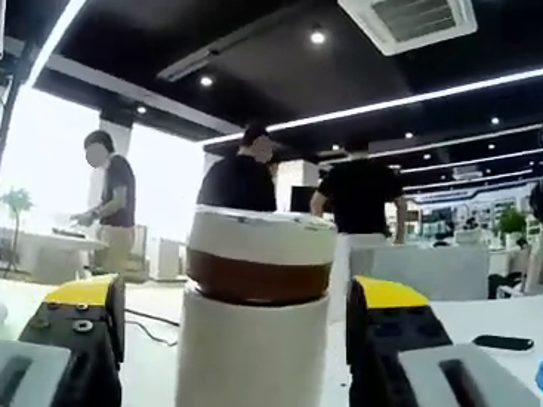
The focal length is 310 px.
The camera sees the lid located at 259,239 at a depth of 0.10 m.
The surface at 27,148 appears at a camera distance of 3.22 m.
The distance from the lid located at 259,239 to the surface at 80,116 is 4.96 m.
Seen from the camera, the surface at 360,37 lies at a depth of 2.74 m.
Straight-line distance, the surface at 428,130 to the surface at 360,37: 2.93 m.
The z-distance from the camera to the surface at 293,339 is 0.11 m.
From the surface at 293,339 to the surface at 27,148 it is 4.56 m.
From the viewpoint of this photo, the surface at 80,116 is 3.95 m away.
